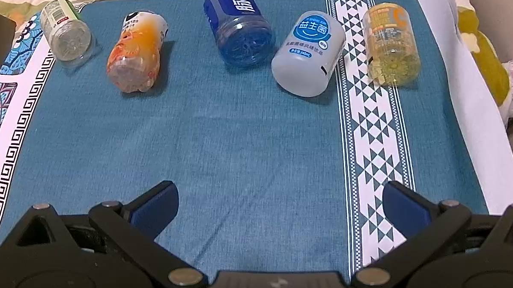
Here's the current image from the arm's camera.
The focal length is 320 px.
> How wide does the hand have to open to take the round blue logo seen at <312, 30> (centimetres)? Round it. Leave out the unit.
3
